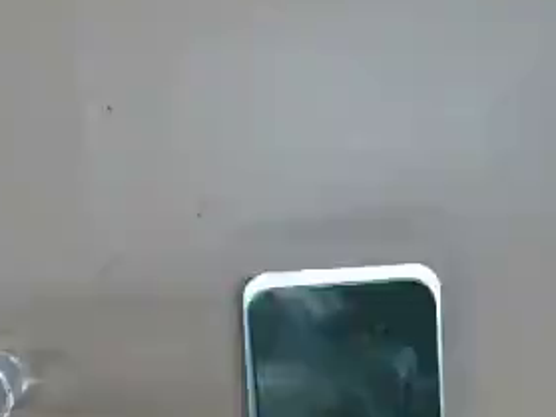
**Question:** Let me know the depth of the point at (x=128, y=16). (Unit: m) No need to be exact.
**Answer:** 0.57 metres

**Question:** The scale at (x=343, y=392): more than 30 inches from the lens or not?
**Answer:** no

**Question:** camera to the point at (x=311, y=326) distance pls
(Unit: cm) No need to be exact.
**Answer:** 57 centimetres

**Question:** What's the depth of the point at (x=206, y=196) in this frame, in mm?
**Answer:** 577 millimetres

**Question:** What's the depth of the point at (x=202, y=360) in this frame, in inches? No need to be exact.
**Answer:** 23 inches

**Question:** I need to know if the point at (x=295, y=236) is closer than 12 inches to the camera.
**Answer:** no

